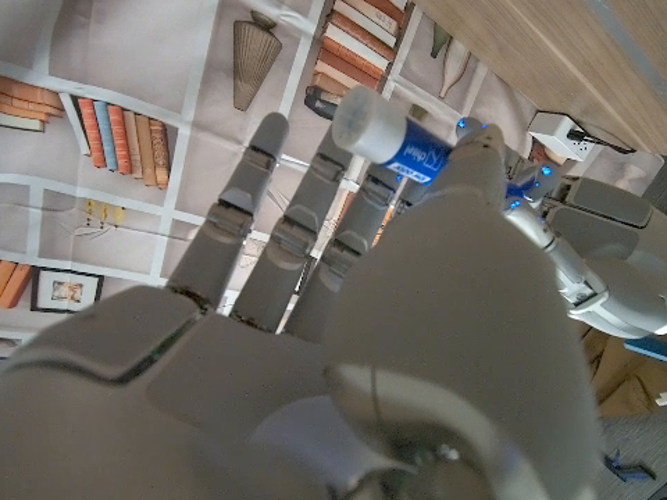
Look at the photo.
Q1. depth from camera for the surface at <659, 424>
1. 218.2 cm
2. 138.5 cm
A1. 2.

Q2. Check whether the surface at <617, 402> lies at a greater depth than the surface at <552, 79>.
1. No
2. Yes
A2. 2.

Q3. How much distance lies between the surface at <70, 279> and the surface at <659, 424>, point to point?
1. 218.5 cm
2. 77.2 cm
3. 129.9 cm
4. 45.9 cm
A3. 1.

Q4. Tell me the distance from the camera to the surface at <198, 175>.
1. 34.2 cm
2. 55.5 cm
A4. 2.

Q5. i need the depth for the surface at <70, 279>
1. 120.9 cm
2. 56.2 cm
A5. 2.

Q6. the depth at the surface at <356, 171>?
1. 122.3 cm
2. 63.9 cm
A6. 2.

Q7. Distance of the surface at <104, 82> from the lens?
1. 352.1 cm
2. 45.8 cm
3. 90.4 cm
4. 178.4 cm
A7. 2.

